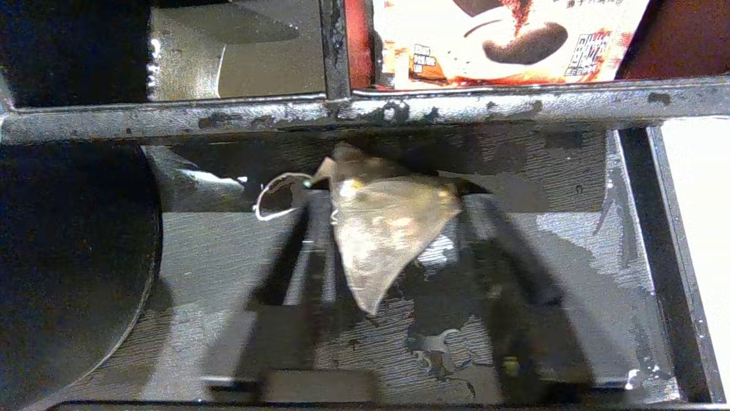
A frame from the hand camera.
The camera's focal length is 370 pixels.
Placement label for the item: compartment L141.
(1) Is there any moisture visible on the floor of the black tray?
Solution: Yes, wet patches are visible on the floor of the tray.
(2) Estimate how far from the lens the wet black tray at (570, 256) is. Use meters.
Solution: 0.131 m
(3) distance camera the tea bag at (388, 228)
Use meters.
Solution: 0.108 m
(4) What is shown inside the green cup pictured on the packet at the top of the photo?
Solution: The cup pictured on the packet is white rather than green, and it holds a dark brown drink.
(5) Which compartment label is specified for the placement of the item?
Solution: Compartment L141
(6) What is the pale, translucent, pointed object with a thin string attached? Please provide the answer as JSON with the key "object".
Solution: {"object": "tea bag"}
